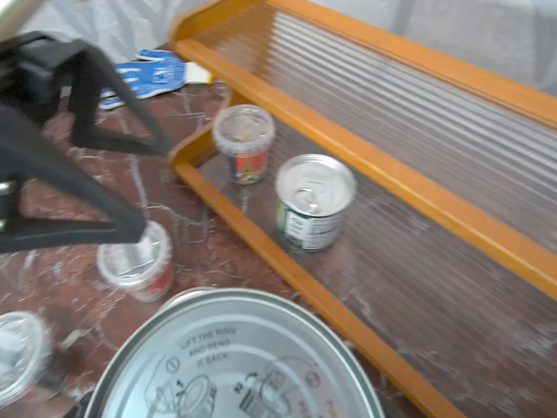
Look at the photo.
Q1. What's the depth of pixel (443,330) in this frame, in centimeters?
A1. 32.8

Q2. Estimate how far from the lens pixel (212,107) is. [centimeters]
A2. 51.0

Q3. Which is further off, pixel (187,191) or pixel (179,352)?
A3. pixel (187,191)

Q4. How far from the camera would you say pixel (493,250) is, in centimeters?
A4. 19.6

Q5. Work out whether pixel (1,370) or pixel (298,12) is the more distant one.
A5. pixel (298,12)

